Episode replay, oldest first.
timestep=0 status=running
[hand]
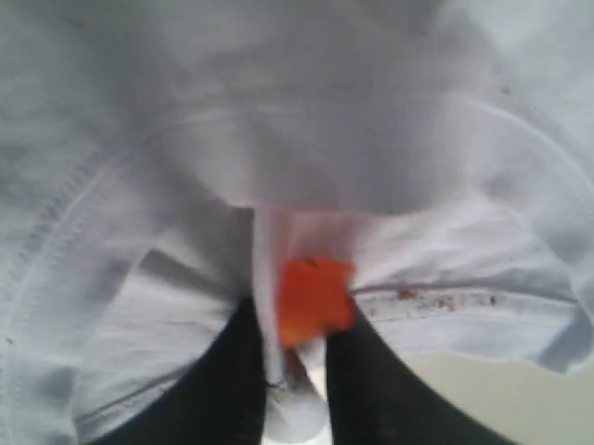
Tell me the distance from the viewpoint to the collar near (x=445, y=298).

133 millimetres

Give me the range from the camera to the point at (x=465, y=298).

134 millimetres

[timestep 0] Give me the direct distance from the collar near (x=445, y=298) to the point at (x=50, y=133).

109 millimetres

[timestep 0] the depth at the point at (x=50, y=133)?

89 millimetres

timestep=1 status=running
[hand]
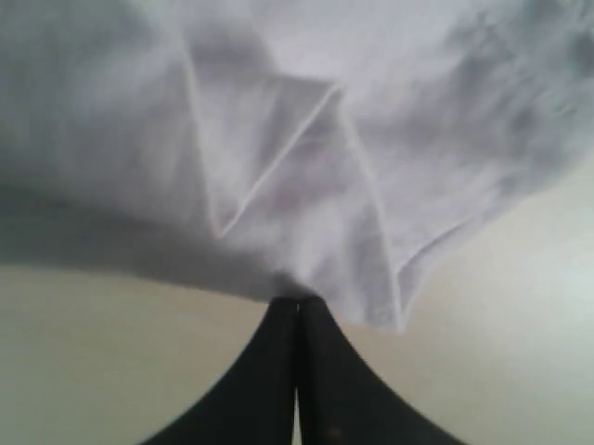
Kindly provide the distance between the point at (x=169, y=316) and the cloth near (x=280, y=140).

67 millimetres

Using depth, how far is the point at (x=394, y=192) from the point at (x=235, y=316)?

64 millimetres

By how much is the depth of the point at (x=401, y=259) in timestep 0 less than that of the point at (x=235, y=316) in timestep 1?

24 millimetres

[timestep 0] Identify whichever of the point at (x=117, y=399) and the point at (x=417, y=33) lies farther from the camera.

the point at (x=117, y=399)

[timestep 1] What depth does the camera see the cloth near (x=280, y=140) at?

120 millimetres

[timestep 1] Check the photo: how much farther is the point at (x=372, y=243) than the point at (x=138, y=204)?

22 millimetres

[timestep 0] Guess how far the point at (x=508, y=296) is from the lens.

135 millimetres

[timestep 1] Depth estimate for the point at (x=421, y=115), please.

131 millimetres

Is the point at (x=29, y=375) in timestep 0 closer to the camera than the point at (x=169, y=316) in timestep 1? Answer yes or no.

yes

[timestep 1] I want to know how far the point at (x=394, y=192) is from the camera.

139 millimetres

